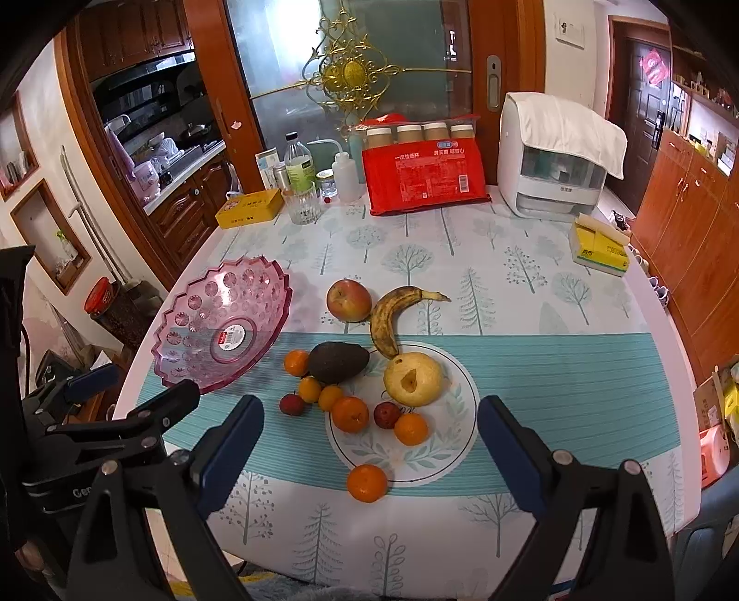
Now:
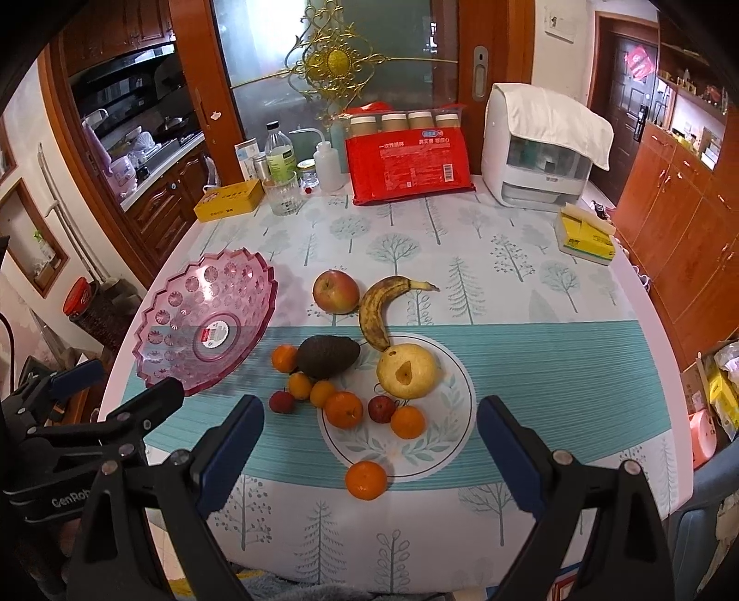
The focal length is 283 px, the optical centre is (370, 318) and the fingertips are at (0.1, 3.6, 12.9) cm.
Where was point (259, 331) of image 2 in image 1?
[272, 336]
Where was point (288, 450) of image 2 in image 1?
[295, 451]
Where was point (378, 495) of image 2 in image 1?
[377, 499]
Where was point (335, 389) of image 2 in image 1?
[342, 394]
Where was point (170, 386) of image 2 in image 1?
[188, 387]
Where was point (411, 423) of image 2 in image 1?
[414, 430]
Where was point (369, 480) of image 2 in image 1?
[369, 483]
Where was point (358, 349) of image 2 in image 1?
[367, 357]
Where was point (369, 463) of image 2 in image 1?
[371, 466]
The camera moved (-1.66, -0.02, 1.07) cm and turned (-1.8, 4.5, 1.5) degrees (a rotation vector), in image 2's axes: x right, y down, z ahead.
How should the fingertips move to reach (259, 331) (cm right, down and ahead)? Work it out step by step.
Match in image 1: (272, 336)
Lens distortion: too large to triangulate
Estimated depth ≈ 33.9 cm
Right of the camera ≈ -14.1 cm
Down from the camera ≈ 1.7 cm
Offset = (right, down, depth) - fingertips = (-14.1, 1.7, 33.9) - (0.1, 3.6, 12.9) = (-14.2, -1.9, 21.0) cm
Would closing now pinch that exact spot? no
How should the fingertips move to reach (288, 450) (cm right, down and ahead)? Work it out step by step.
Match in image 1: (295, 451)
Lens distortion: too large to triangulate
Estimated depth ≈ 31.7 cm
Right of the camera ≈ -10.3 cm
Down from the camera ≈ 16.6 cm
Offset = (right, down, depth) - fingertips = (-10.3, 16.6, 31.7) - (0.1, 3.6, 12.9) = (-10.4, 13.0, 18.8) cm
Would closing now pinch that exact spot? no
